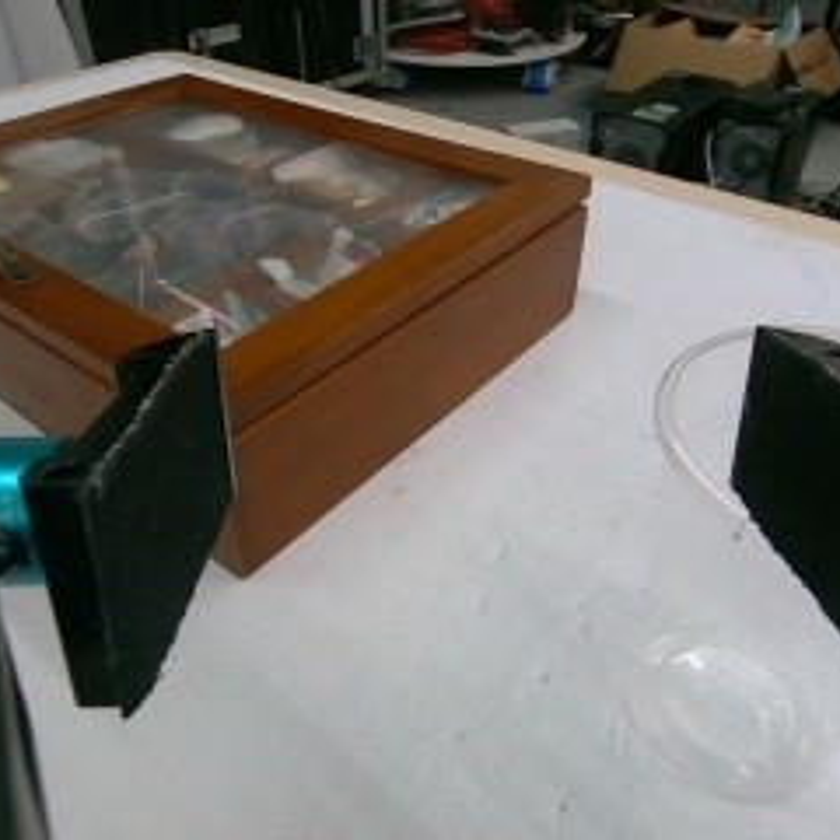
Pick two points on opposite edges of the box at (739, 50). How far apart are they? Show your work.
Actual span ≈ 62.4 cm
Endpoints: (621, 48), (835, 52)
Span in the image = √((835 − 621)² + (52 − 48)²) = 214 px
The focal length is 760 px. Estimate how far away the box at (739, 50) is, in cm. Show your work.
Distance from the camera = focal length × actual span / span in the image = 760 × 62.4 / 214 = 221.6 cm
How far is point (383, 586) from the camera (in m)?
0.224
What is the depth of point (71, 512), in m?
0.072
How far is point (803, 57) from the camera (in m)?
2.202
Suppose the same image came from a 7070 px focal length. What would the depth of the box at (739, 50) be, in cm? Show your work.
Distance from the camera = focal length × actual span / span in the image = 7070 × 62.4 / 214 = 2061.5 cm
